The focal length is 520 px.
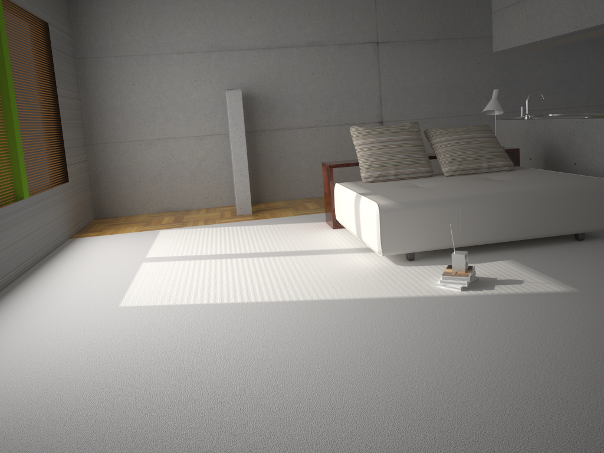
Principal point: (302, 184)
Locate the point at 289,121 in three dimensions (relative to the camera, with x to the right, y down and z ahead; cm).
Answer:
(-19, -96, 796)

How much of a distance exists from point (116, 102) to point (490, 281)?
5.86 metres

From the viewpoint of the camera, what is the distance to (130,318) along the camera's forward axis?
3.48m

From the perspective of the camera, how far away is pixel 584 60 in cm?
861

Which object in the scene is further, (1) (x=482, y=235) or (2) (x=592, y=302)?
(1) (x=482, y=235)

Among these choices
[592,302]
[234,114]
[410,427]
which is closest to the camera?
[410,427]

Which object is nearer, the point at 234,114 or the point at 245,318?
the point at 245,318

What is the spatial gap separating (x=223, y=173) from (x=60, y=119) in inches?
93.0

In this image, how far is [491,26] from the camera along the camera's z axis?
8290mm

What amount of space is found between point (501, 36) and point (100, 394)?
669cm

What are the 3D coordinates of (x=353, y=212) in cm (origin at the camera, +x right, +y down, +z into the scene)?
(48, 26, 488)

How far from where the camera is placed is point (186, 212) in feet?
25.0

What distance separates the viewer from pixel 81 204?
6977mm

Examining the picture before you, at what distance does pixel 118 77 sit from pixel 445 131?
15.3 ft

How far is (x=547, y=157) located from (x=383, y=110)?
262cm

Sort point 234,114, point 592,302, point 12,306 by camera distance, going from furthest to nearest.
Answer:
point 234,114 > point 12,306 > point 592,302

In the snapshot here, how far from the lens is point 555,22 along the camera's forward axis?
6.01m

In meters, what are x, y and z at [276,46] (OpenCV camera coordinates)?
(-0.38, -2.07, 7.80)

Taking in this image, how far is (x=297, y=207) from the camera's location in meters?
7.37

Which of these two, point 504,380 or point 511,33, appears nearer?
point 504,380

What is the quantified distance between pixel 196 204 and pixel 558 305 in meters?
5.68

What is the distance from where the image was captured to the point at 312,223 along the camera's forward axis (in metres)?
6.15

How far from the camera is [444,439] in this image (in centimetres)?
197
